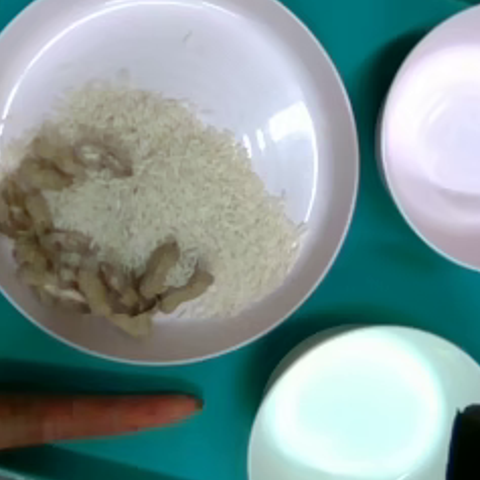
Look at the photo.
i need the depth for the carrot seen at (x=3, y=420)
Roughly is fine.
30 centimeters

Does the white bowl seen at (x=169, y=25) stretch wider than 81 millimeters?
yes

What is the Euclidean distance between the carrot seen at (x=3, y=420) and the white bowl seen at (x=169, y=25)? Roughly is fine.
20 centimeters

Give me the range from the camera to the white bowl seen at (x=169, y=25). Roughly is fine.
31 centimeters

